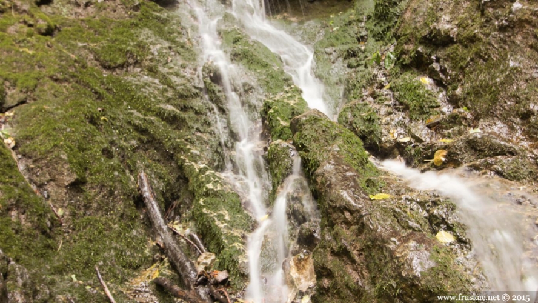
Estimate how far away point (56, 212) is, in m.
5.207
